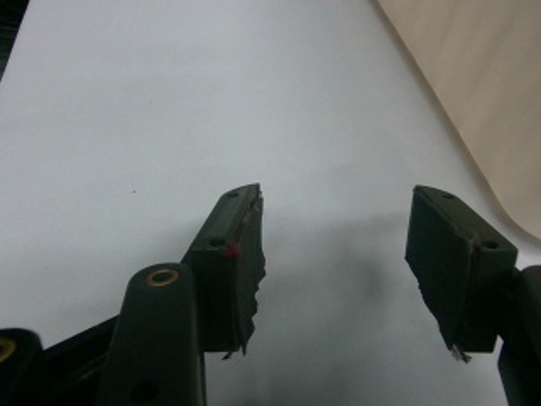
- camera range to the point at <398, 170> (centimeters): 15.2
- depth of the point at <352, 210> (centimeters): 14.1
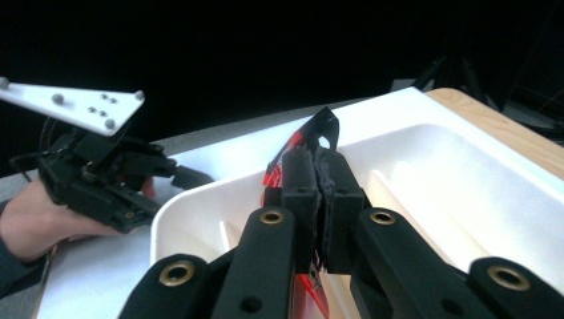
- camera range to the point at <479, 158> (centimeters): 20.9
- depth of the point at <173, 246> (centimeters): 19.7
